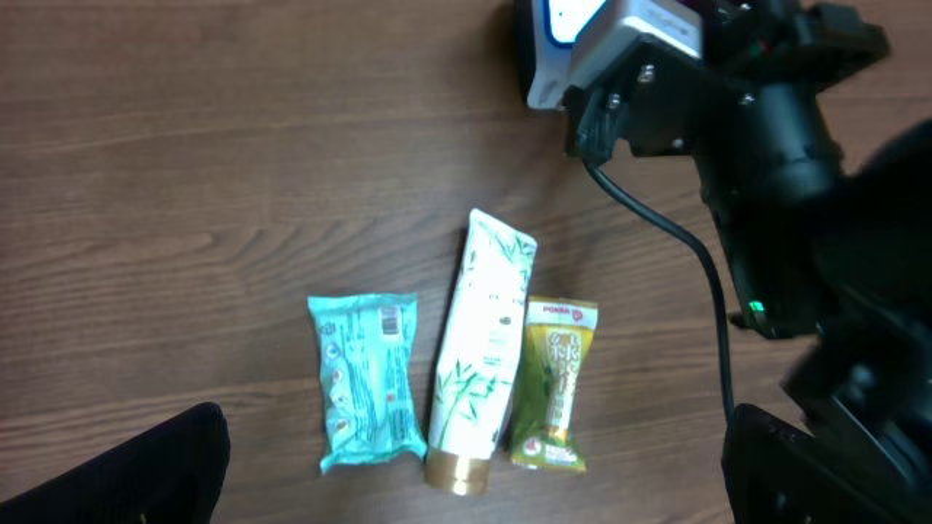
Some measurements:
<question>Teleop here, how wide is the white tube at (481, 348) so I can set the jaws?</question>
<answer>The white tube at (481, 348) is roughly 2.4 in across.</answer>
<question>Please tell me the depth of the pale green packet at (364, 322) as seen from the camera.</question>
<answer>From the lens, the pale green packet at (364, 322) is about 14.4 in away.</answer>
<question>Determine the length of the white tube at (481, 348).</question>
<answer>Taking its longest dimension, the white tube at (481, 348) measures about 8.2 in.</answer>
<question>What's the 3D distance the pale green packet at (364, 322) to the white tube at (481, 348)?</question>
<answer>Measured in 3D, the distance from the pale green packet at (364, 322) to the white tube at (481, 348) is 3.6 in.</answer>
